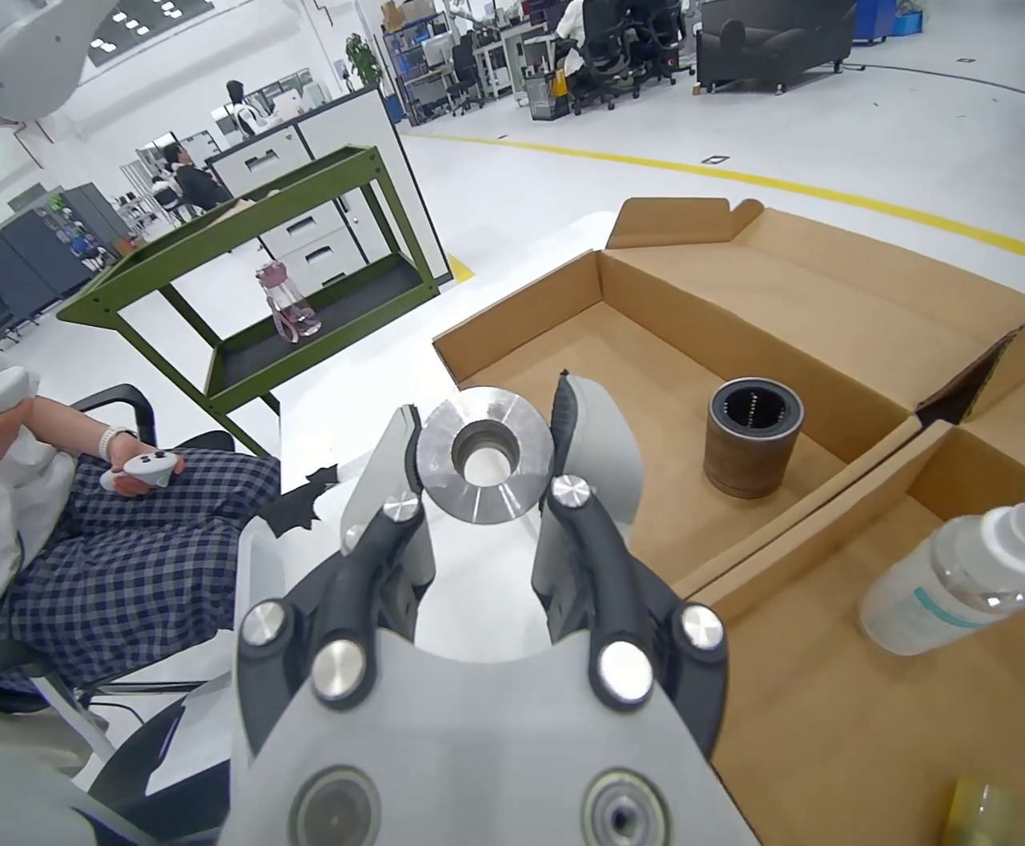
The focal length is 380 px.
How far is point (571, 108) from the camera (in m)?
3.646
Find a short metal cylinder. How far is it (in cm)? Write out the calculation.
Pixel: (741, 471)
Endpoints: (707, 423), (792, 451)
Size in pixels = √((792 - 707)² + (451 - 423)²) = 89 px
Real size ≈ 5.2 cm
Distance = focal length · real size / size in pixels = 380 · 5.2 / 89 = 22.2 cm
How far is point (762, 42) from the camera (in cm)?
237.7
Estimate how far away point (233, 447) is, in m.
0.786
